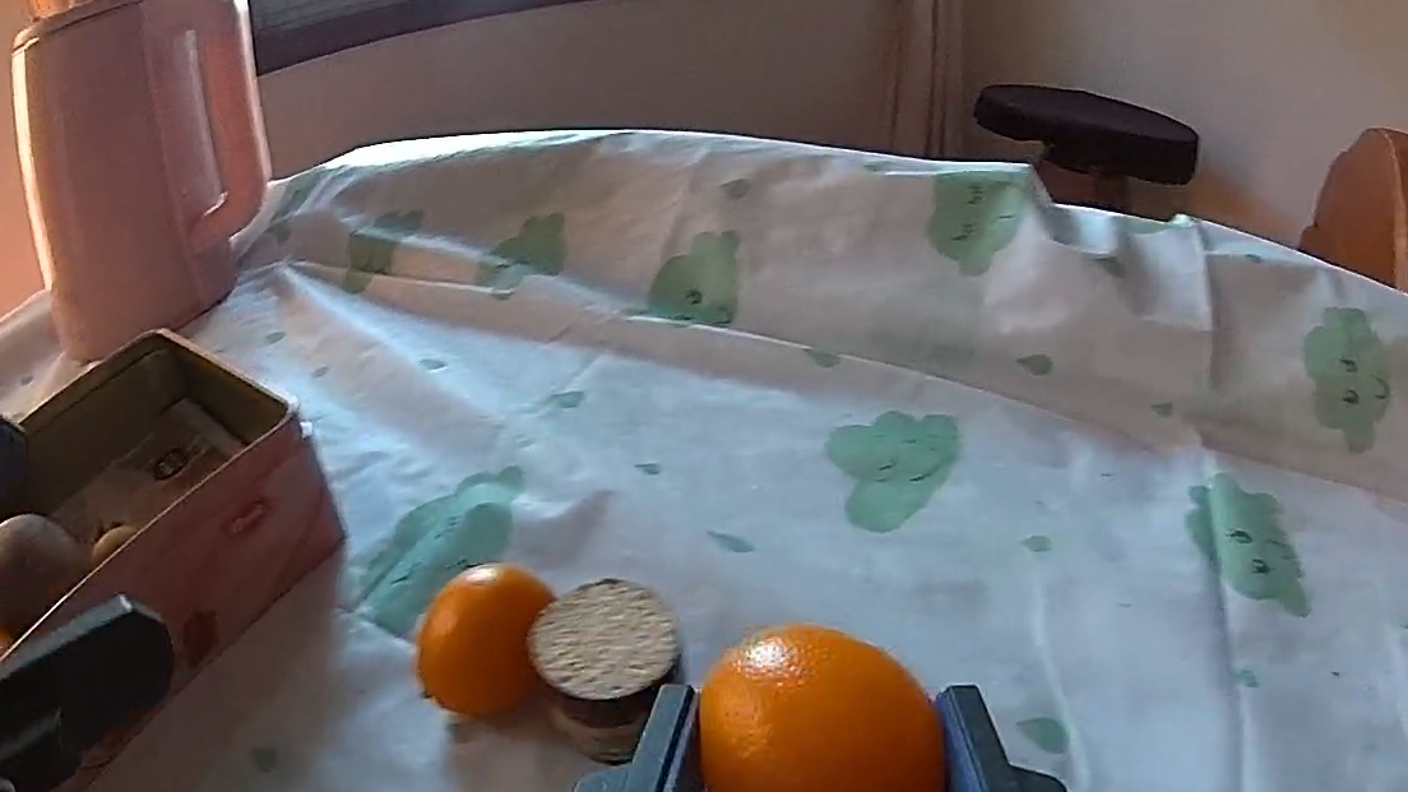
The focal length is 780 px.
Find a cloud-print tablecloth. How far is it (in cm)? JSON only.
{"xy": [1059, 443], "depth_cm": 27.5}
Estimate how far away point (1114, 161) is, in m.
1.669
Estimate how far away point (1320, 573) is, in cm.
22.5
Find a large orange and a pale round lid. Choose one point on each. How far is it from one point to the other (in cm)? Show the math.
Large orange: at (818, 746), depth ≈ 10.0 cm
Pale round lid: at (605, 647), depth ≈ 16.2 cm
Offset across the image ≈ 4.5 cm
Depth offset = 16.2 - 10.0 = 6.2 cm
Straight-line distance = √(offset across the image² + depth offset²) = √(4.5² + 6.2²) = 7.7 cm
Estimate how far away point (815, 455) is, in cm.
26.1
